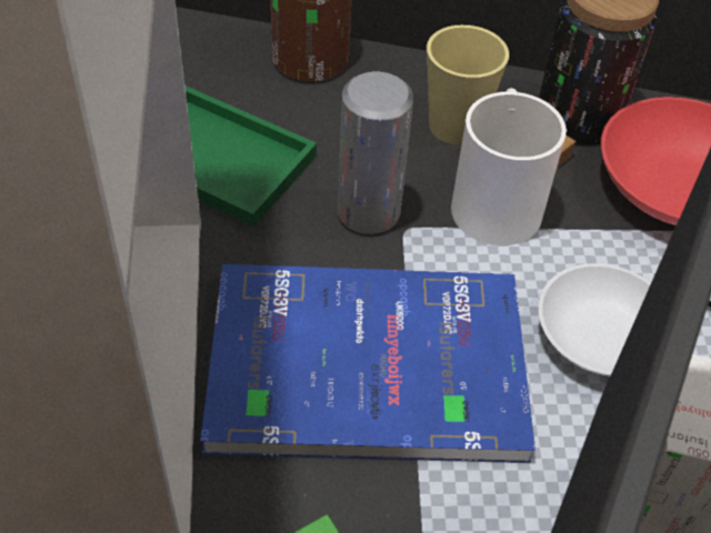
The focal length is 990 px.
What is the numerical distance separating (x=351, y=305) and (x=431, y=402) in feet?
0.332

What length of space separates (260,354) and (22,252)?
0.360 metres

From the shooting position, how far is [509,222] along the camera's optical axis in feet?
2.606

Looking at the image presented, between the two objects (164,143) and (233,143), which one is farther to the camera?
(233,143)

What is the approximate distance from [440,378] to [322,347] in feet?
0.291

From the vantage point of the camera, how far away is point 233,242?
80.7 cm

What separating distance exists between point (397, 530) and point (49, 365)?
30.9 centimetres

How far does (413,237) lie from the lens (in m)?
0.819

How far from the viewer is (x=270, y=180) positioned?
0.849 metres

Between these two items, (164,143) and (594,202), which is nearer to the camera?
(164,143)

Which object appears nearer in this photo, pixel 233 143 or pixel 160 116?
pixel 160 116

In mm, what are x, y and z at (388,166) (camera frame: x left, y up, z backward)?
(-25, 77, -755)

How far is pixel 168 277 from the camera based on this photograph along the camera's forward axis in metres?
0.773

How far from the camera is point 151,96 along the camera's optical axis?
27.60 inches

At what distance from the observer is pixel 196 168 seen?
85.5 cm

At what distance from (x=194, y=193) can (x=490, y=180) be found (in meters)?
0.232

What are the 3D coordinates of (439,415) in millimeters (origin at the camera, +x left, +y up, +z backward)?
(-59, -104, -689)

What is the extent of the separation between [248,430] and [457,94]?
1.130ft

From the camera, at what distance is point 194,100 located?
901mm

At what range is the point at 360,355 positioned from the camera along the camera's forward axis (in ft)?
2.357

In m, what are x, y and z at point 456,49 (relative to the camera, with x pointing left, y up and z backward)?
(-0.089, 0.193, -0.876)
